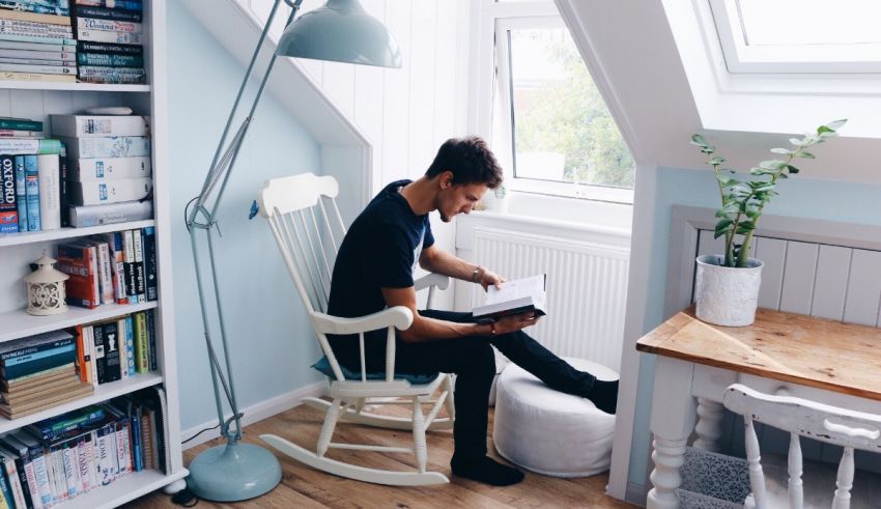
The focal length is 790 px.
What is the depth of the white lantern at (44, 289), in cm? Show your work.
Edges: (46, 255), (46, 316)
Real span ≈ 17.3 cm
Span in the image = 316 - 255 = 61 px
Depth = focal length * real span / span in the image = 790 * 17.3 / 61 = 224.0 cm
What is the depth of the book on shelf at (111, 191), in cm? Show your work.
Edges: (70, 194), (152, 187)
Real span ≈ 23.6 cm
Span in the image = sqrt((152 - 70)^2 + (194 - 187)^2) = 82 px
Depth = focal length * real span / span in the image = 790 * 23.6 / 82 = 227.4 cm
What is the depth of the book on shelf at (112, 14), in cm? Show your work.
Edges: (72, 10), (143, 17)
Real span ≈ 19.8 cm
Span in the image = sqrt((143 - 72)^2 + (17 - 10)^2) = 71 px
Depth = focal length * real span / span in the image = 790 * 19.8 / 71 = 220.3 cm
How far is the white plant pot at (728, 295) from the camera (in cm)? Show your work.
Edges: (720, 254), (721, 326)
Real span ≈ 19.4 cm
Span in the image = sqrt((721 - 720)^2 + (326 - 254)^2) = 72 px
Depth = focal length * real span / span in the image = 790 * 19.4 / 72 = 212.9 cm
